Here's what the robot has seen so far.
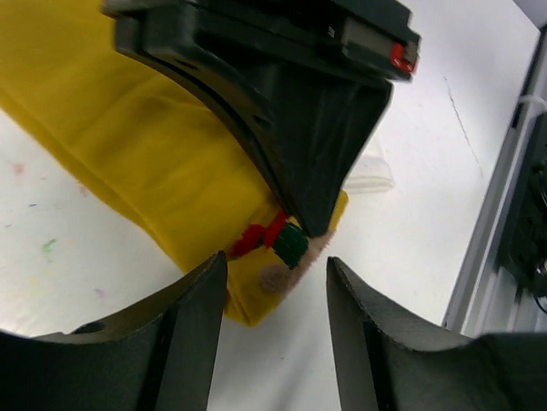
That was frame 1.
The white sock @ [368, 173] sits 5 inches from the gripper's fingertips.
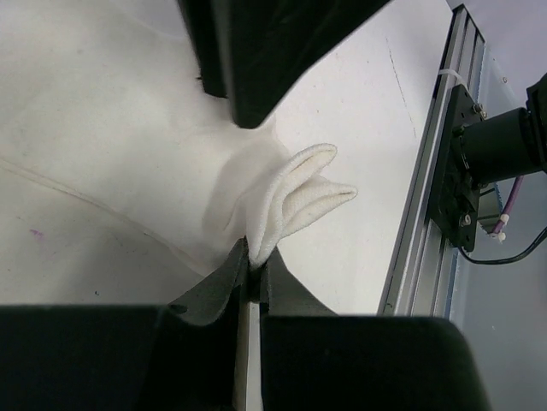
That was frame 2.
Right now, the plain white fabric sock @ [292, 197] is 1 inch from the gripper tips.
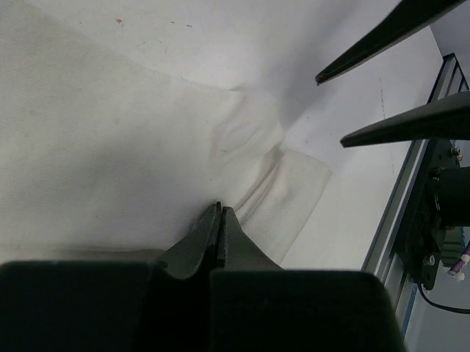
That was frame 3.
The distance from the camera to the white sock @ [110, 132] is 5 inches.
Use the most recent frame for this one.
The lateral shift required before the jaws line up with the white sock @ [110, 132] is 2 inches left.
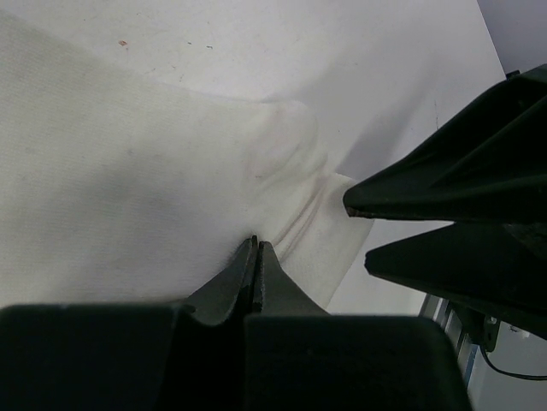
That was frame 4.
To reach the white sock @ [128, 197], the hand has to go left.
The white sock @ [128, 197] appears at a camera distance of 5 inches.
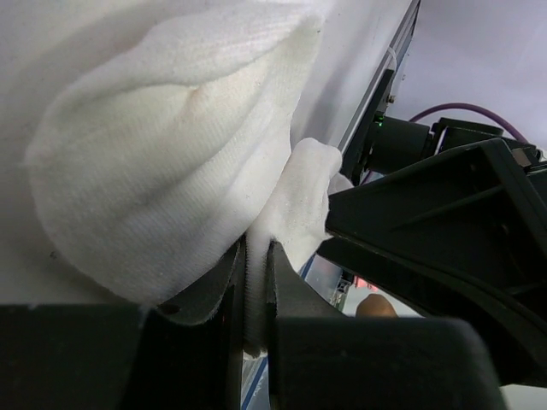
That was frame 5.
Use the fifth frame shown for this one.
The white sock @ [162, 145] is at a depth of 3 inches.
